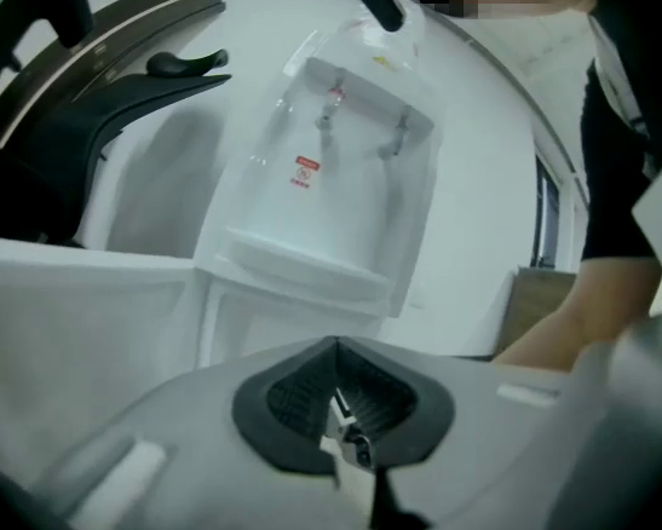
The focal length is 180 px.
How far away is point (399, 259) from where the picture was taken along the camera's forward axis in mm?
260

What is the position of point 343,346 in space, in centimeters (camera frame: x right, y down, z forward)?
(0.7, 4.7, 10.0)

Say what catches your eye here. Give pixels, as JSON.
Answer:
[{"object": "white water dispenser", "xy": [333, 171]}]

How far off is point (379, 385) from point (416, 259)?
0.752 feet

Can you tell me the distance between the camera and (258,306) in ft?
1.21

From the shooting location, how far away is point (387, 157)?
249mm

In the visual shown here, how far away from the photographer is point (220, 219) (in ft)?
0.59

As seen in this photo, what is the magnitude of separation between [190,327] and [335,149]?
31.7 centimetres

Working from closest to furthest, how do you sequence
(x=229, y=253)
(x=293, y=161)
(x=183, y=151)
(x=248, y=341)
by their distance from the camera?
(x=229, y=253) < (x=293, y=161) < (x=248, y=341) < (x=183, y=151)

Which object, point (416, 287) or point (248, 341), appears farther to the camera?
point (416, 287)

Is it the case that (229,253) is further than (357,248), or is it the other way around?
(357,248)

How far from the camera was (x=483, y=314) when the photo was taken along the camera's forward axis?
0.90 meters

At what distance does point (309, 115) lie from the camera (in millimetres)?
204

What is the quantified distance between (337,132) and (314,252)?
18.0 cm

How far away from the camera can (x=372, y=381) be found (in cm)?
7.6

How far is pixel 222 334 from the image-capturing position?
0.853 feet

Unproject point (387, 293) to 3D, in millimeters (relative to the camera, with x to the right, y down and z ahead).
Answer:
(80, 41, 252)

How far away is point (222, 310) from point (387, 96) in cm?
41.5
